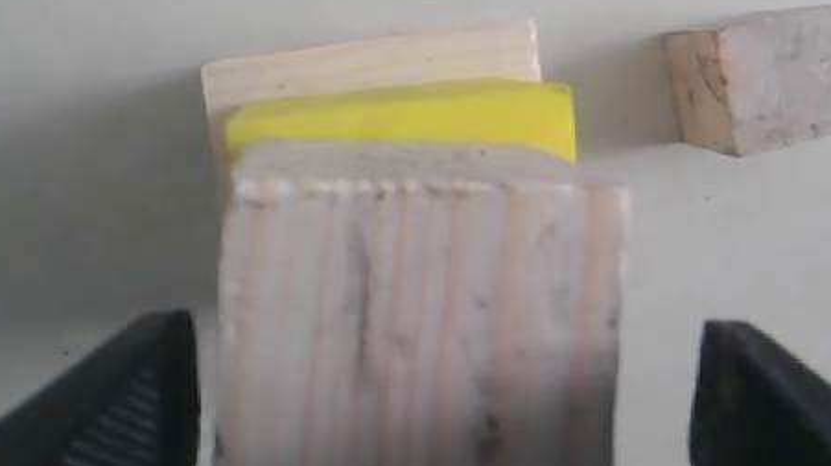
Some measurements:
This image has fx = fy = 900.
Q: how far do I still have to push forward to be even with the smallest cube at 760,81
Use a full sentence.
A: Moving straight along its axis, the tool tip reaches the level of the smallest cube at 760,81 after 0.157 m.
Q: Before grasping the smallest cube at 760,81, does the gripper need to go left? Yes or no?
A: No.
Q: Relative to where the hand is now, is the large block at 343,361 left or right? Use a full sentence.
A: Horizontally, the large block at 343,361 is offset from the gripper to the left.
